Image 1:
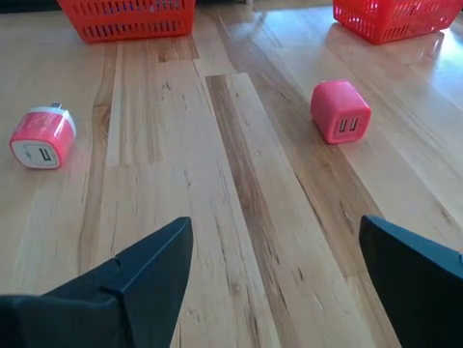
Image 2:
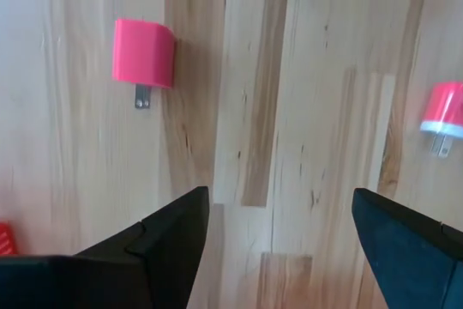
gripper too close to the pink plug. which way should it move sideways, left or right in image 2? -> right
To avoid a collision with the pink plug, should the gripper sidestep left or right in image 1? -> right
